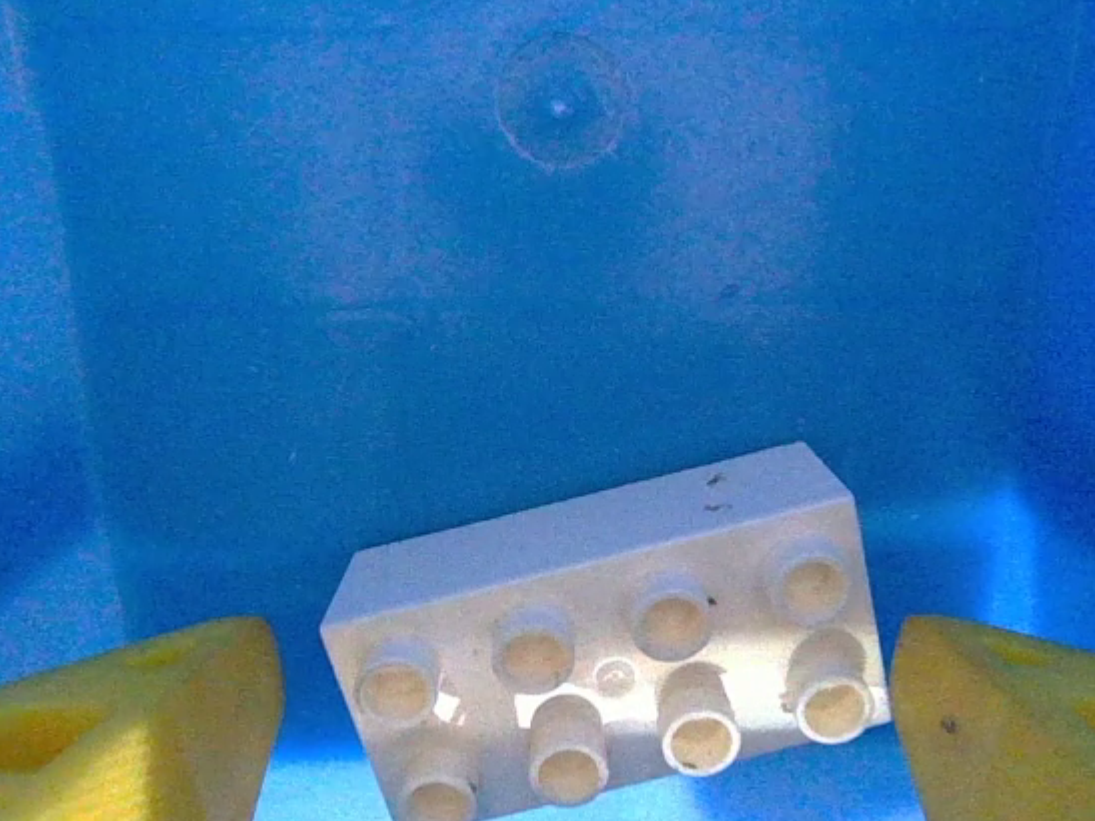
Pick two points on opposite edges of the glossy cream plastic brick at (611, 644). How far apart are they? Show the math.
Actual span ~ 6.1 cm
Edges: (351, 710), (868, 581)
Span in the image = sqrt((868 - 351)**2 + (710 - 581)**2) = 533 px
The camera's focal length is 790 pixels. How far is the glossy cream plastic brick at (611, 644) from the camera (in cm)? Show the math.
Distance = focal length * actual span / span in the image = 790 * 6.1 / 533 = 9.0 cm
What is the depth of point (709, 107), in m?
0.095
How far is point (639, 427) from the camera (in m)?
0.105
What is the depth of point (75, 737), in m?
0.070
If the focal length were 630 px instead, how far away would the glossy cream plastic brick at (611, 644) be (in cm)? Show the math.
Distance = focal length * actual span / span in the image = 630 * 6.1 / 533 = 7.2 cm
